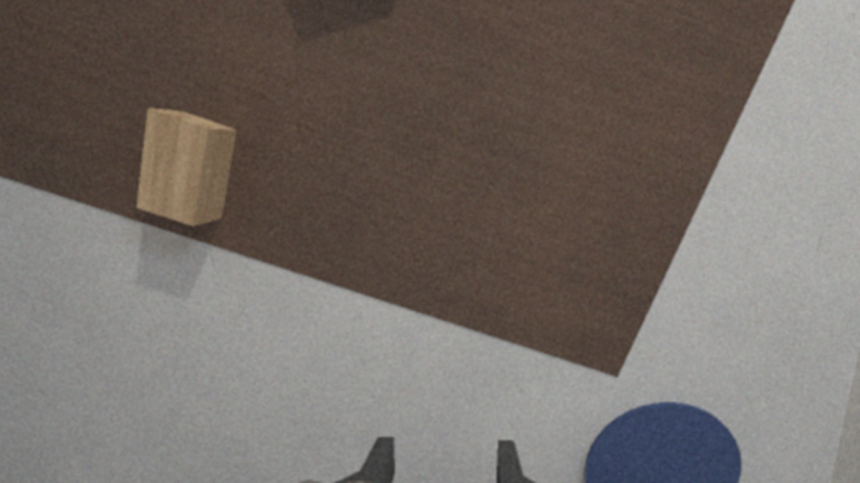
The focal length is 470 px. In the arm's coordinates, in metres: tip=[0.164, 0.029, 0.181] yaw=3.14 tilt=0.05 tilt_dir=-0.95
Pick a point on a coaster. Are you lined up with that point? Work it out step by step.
Coaster: at (662, 468)
Spot straight below the gripper: (469, 320)
Gap right in the image ≈ 0.133 m
Gap up in the image ≈ -0.100 m
Image right, in the arm's axes = (cos(yaw), sin(yaw)) = (cos(3.14), sin(3.14)) = (-1.000, 0.002)
Image up, in the arm's axes = (-sin(yaw), cos(yaw)) = (-0.002, -1.000)
Move = gap right × image right + gap up × image up = 0.133 × (-1.000, 0.002) + (-0.100) × (-0.002, -1.000) = (-0.133, 0.100) m
Target = tip + move = (0.164, 0.029) + (-0.133, 0.100) = (0.031, 0.129) m
Distance to move = √((-0.133)² + 0.100²) = 0.166 m
Lined up (within 0.02 m)? 0.166 ≥ 0.02, so no
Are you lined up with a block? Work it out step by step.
Block: at (184, 166)
Spot straight below the gripper: (469, 320)
Gap right in the image ≈ -0.148 m
Gap up in the image ≈ 0.089 m
Image right, in the arm's axes = (cos(yaw), sin(yaw)) = (cos(3.14), sin(3.14)) = (-1.000, 0.002)
Image up, in the arm's axes = (-sin(yaw), cos(yaw)) = (-0.002, -1.000)
Move = gap right × image right + gap up × image up = -0.148 × (-1.000, 0.002) + 0.089 × (-0.002, -1.000) = (0.148, -0.089) m
Target = tip + move = (0.164, 0.029) + (0.148, -0.089) = (0.312, -0.060) m
Distance to move = √(0.148² + (-0.089)²) = 0.173 m
Lined up (within 0.02 m)? 0.173 ≥ 0.02, so no
